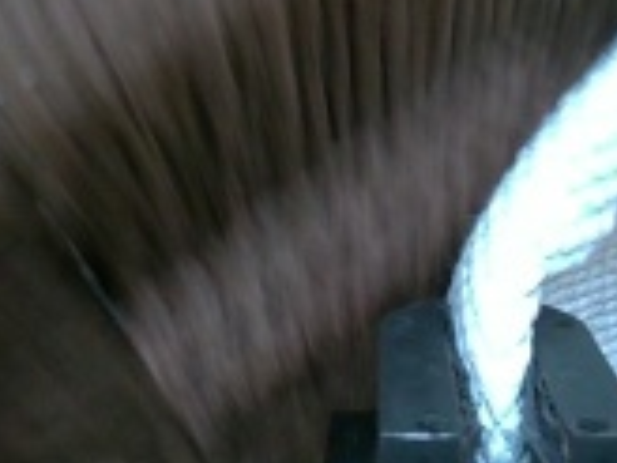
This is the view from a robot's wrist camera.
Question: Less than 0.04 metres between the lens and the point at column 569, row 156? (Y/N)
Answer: N

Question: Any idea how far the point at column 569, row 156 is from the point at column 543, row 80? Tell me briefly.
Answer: Just about 0.009 metres.

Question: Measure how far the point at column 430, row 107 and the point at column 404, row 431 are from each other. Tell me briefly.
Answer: approx 0.049 metres

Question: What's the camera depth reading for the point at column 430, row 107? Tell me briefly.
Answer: Somewhere near 0.108 metres.

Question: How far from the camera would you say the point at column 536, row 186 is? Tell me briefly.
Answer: 0.094 metres from the camera.

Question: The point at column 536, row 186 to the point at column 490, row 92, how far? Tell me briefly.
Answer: Just about 0.016 metres.

